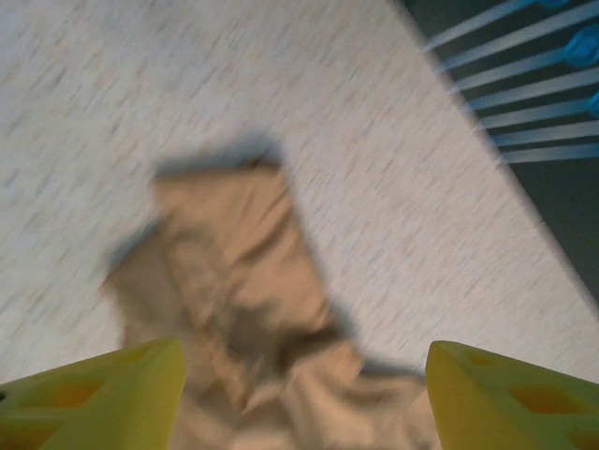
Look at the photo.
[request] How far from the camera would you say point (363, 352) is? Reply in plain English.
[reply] 25.2cm or so.
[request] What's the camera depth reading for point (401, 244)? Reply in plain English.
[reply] Looks like 25.5cm.
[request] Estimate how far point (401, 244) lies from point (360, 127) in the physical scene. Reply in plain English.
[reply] roughly 8.6cm
